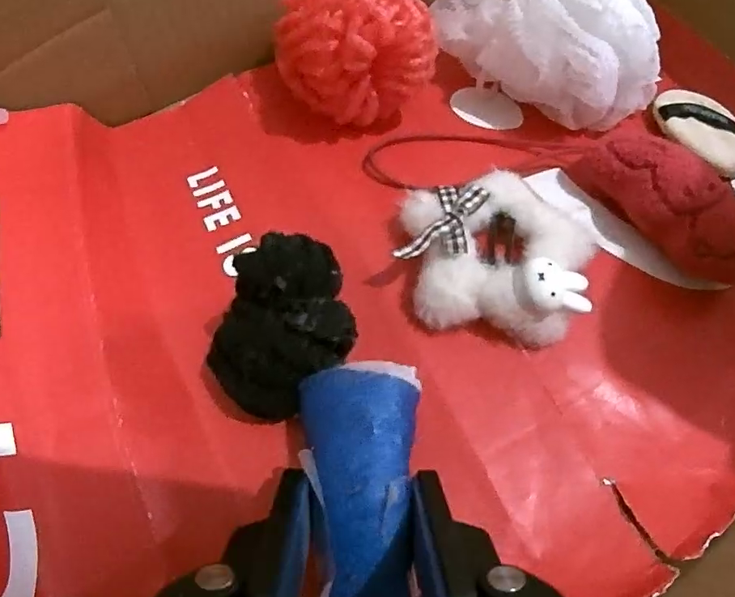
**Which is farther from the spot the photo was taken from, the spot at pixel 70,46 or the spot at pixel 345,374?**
That's the spot at pixel 70,46.

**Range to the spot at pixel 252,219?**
Somewhere near 0.170 m.

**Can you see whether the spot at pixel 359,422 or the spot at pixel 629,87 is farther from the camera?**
It's the spot at pixel 629,87.

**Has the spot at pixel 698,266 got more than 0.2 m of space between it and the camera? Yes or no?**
No

